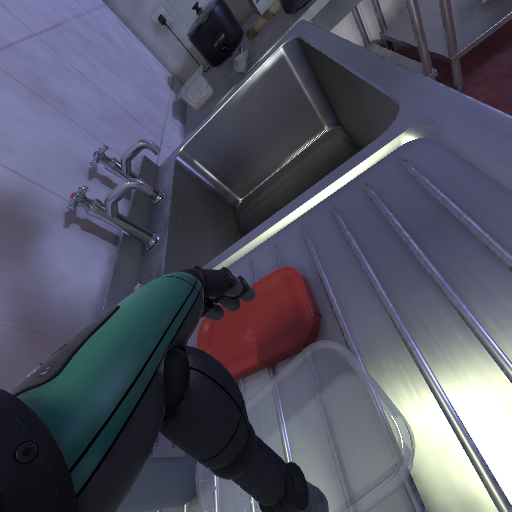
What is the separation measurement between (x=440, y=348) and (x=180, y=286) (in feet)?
0.652

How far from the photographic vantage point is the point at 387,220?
0.909 feet

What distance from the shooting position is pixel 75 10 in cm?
112.4

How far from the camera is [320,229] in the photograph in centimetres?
33.2

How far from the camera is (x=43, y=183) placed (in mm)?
556

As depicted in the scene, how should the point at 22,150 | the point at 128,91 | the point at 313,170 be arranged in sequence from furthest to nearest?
1. the point at 128,91
2. the point at 313,170
3. the point at 22,150

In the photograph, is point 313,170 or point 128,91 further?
point 128,91

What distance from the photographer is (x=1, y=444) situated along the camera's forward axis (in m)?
0.048

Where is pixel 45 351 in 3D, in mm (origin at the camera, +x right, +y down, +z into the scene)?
(-317, 144, 403)

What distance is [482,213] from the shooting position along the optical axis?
225 mm

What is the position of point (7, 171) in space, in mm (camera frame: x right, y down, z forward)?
(-473, -161, 508)

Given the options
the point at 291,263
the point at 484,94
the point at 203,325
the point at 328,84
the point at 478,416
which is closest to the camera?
the point at 478,416

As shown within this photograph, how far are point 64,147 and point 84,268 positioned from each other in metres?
0.346

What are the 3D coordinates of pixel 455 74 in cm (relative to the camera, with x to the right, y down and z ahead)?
(97.5, -88.7, 130.6)

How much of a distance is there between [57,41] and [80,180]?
63.3cm

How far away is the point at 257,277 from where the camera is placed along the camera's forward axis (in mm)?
365

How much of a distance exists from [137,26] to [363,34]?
137.3cm

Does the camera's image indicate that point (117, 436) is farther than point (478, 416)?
No

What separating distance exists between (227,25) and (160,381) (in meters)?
1.730

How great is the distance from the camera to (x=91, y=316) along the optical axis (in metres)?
0.486

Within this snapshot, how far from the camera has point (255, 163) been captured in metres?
0.939

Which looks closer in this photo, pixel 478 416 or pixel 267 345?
pixel 478 416

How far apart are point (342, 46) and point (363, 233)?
421 mm
